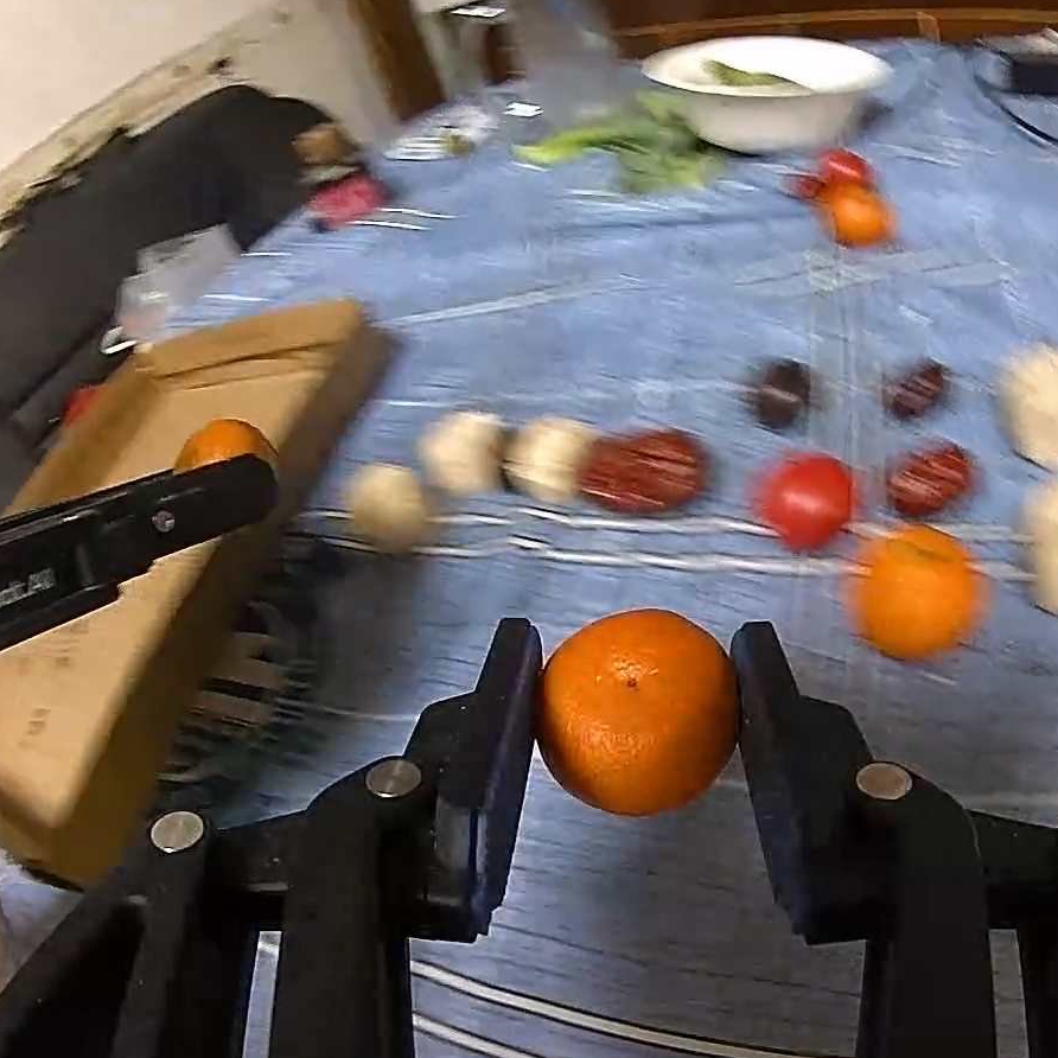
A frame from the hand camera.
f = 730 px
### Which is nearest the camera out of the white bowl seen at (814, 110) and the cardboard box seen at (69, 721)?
the cardboard box

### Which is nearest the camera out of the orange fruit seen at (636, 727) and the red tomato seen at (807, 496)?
the orange fruit

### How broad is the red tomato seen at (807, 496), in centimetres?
2.9 cm

